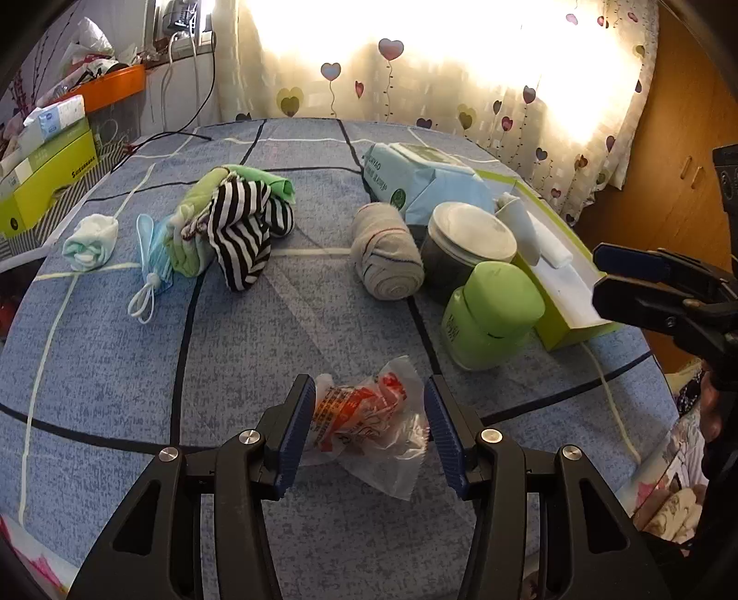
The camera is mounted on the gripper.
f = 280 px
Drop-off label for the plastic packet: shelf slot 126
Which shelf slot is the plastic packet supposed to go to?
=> Shelf slot 126
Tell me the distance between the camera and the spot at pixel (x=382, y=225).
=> About 19.8 centimetres.
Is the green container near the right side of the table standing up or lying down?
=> It is standing upright with its lid on.
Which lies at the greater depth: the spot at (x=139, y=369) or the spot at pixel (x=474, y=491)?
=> The spot at (x=139, y=369).
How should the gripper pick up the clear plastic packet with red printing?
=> Close the jaws gently around its middle, since the thin wrapper is crinkly and could slip or tear.
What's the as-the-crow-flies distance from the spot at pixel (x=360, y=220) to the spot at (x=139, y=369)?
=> ~19.6 centimetres
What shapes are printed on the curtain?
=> The curtain is printed with colourful hearts, many hanging on thin lines like balloons.
